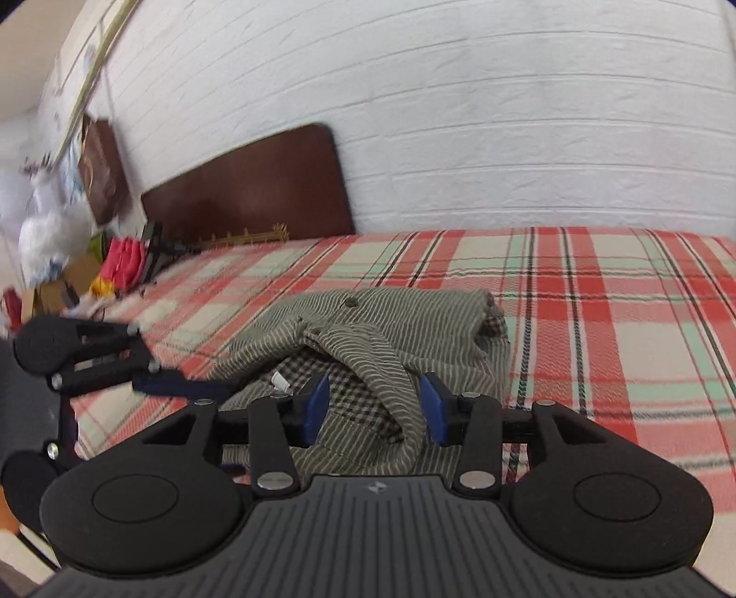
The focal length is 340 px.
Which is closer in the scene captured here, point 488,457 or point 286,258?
point 488,457

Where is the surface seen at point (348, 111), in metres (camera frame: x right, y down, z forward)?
(-0.054, -0.351, 0.580)

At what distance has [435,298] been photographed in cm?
25.0

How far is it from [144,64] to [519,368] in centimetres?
122.1

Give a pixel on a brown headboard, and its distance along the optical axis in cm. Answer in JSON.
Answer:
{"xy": [248, 183], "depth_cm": 74.2}

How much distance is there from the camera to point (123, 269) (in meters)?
0.794

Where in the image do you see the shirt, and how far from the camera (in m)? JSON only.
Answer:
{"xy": [390, 317], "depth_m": 0.248}

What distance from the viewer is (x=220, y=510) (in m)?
0.045

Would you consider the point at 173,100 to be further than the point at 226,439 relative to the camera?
Yes

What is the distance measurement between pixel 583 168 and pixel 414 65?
1.085ft

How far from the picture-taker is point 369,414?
17.8 centimetres

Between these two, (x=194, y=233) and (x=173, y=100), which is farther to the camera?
(x=194, y=233)

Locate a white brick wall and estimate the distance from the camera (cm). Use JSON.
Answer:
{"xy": [460, 115], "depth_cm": 50.6}

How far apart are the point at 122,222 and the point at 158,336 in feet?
3.401

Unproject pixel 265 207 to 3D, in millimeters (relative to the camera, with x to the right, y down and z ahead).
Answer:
(-262, -210, 757)

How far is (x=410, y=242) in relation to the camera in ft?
1.839

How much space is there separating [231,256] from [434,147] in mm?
529

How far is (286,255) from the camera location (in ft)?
2.174

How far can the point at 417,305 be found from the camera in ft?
0.819

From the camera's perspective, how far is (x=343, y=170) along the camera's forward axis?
2.134 ft
